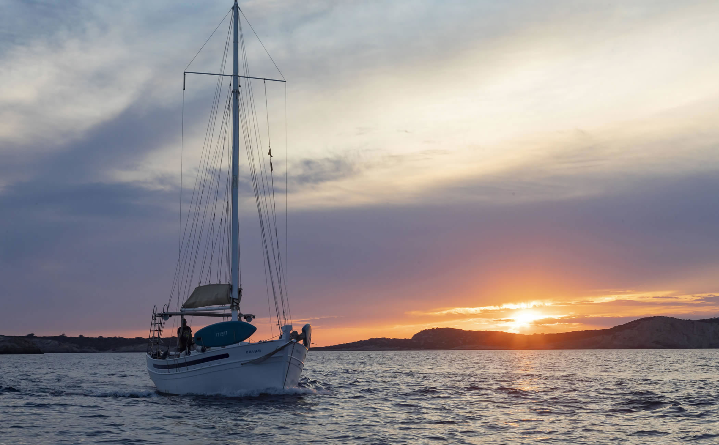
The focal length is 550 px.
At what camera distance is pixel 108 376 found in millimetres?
65562

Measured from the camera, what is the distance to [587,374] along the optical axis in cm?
6038

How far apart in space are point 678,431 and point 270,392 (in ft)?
63.0

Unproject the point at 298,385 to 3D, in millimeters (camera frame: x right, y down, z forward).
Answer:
(-3918, 10540, 35219)

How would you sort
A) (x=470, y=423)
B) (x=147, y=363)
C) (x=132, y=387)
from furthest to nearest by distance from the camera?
(x=132, y=387)
(x=147, y=363)
(x=470, y=423)

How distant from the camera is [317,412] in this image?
1055 inches

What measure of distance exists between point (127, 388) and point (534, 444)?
3586 centimetres

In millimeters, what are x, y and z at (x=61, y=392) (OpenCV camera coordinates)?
(-21731, 12409, 39875)

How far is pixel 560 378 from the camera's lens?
54125 millimetres

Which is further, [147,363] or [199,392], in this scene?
[147,363]

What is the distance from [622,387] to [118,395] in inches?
1446

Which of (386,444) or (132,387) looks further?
(132,387)

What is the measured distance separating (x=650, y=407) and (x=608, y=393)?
8.79 m

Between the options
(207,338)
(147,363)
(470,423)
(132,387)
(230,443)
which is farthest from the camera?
(132,387)

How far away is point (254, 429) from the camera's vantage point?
2144cm

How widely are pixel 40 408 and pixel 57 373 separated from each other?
4724 cm

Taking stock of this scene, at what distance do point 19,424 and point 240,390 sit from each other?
10.0 m

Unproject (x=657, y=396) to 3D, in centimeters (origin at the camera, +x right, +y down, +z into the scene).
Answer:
(1857, 1087, 3403)

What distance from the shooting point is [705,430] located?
71.3ft

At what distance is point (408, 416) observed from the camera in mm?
26141

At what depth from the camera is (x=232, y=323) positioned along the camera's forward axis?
2928 cm

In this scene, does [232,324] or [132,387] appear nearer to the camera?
[232,324]

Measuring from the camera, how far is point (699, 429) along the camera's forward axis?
72.4 ft
